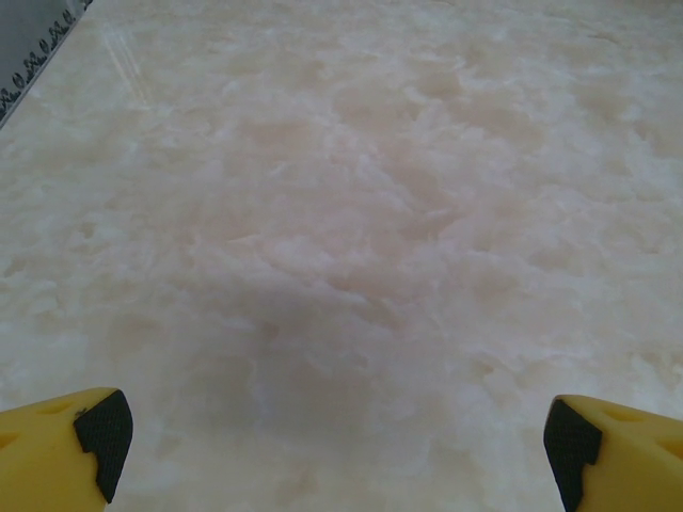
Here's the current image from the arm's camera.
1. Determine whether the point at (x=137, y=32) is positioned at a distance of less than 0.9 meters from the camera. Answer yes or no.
yes
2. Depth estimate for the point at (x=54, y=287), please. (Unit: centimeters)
25.9 centimeters
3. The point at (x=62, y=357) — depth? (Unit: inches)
9.3 inches
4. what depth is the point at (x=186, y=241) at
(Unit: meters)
0.276 meters
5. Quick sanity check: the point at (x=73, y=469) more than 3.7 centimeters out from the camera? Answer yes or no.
yes
